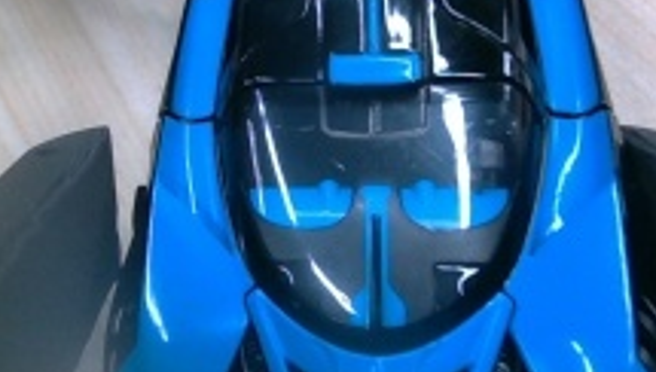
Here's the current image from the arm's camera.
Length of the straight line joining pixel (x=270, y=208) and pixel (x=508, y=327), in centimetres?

3.3 cm.

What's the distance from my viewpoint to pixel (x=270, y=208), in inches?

3.5 in.

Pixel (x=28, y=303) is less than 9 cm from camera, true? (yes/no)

Yes.

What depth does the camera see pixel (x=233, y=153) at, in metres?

0.091 m.

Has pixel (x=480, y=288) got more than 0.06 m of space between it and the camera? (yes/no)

Yes.

